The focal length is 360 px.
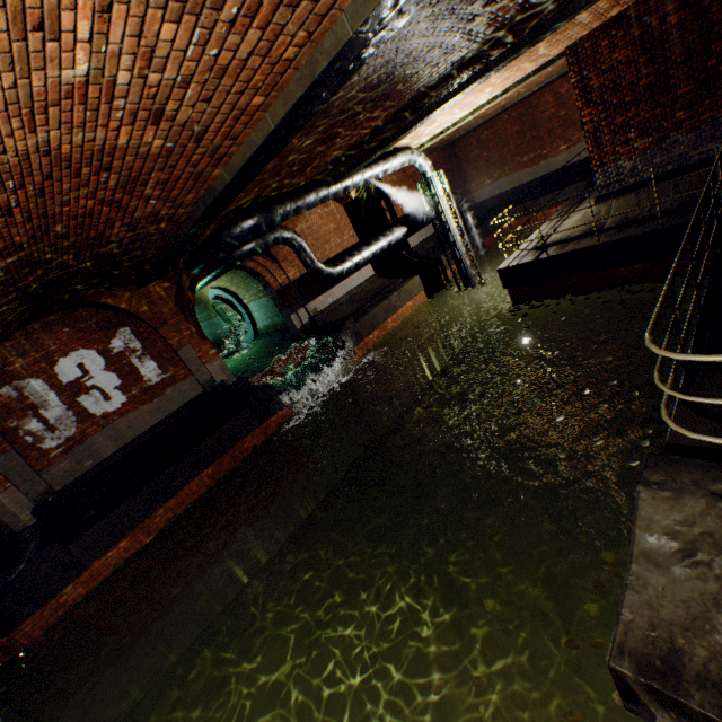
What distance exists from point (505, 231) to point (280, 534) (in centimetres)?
1901

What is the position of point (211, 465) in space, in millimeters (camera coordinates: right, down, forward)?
(-4196, 2929, 10133)

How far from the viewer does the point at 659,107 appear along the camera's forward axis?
8.65m

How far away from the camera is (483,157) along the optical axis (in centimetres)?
2112

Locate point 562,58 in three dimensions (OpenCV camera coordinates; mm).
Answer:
(5195, -7814, 9312)

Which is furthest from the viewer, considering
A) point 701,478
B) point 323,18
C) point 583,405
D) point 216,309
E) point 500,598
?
point 216,309

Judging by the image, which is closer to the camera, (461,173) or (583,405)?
(583,405)

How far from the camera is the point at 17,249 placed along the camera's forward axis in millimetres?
4543

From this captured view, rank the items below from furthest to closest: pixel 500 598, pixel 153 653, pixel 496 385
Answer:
pixel 496 385, pixel 153 653, pixel 500 598

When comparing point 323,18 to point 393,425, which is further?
point 393,425

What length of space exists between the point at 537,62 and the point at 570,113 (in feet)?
35.0

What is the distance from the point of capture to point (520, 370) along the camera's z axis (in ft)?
48.9

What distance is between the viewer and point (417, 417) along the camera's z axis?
14.7 meters

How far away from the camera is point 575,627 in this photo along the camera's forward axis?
6.81m

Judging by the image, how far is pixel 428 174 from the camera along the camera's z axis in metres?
13.3

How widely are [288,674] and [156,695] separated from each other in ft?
11.1

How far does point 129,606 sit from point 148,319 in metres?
7.54

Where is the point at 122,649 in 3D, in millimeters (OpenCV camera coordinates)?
(-5742, 6936, 8688)

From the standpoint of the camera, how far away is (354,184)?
1109 centimetres

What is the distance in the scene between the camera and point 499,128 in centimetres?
1978

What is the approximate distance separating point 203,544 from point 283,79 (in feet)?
35.3

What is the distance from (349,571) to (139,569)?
17.7ft

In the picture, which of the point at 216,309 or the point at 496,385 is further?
the point at 216,309
